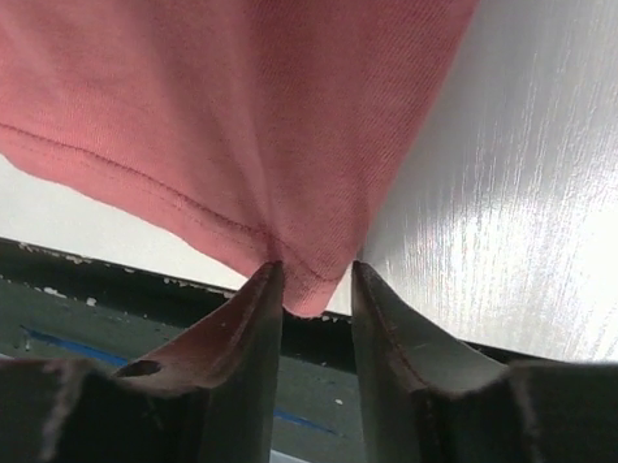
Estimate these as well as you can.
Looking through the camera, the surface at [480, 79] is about 9.5 cm away.
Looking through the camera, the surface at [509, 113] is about 9.8 cm away.
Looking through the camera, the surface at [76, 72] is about 12.9 cm away.
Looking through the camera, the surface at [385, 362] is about 7.6 cm away.
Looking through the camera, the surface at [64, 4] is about 11.5 cm away.
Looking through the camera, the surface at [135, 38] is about 11.5 cm away.
